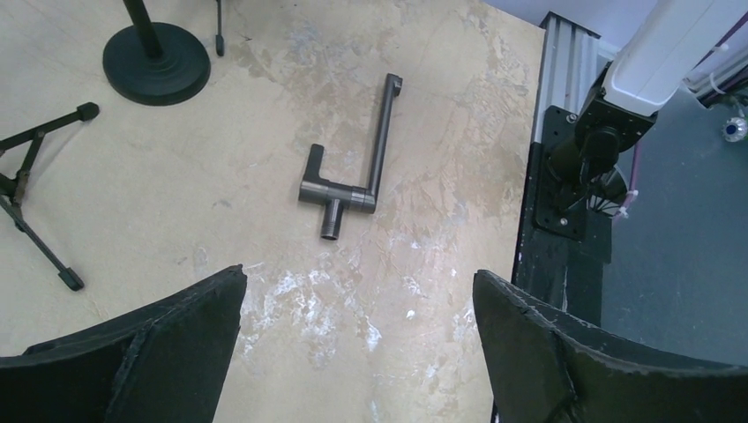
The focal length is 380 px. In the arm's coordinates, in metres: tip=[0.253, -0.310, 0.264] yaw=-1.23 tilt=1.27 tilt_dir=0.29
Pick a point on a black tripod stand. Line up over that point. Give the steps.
Black tripod stand: at (86, 112)
Going straight down, the gripper lands at: (321, 341)
Error right in the image ~ -0.257 m
Error up in the image ~ 0.213 m
Image right, in the arm's axes = (cos(yaw), sin(yaw)) = (cos(-1.23), sin(-1.23)) = (0.334, -0.942)
Image up, in the arm's axes = (-sin(yaw), cos(yaw)) = (0.942, 0.334)
Move = error right * image right + error up * image up = -0.257 * (0.334, -0.942) + 0.213 * (0.942, 0.334) = (0.115, 0.313) m
Goal = tip + move = (0.253, -0.310) + (0.115, 0.313) = (0.368, 0.003) m
Length of the move = sqrt(0.115**2 + 0.313**2) = 0.333 m
Lined up before moving (within 0.02 m)? 0.333 >= 0.02, so no
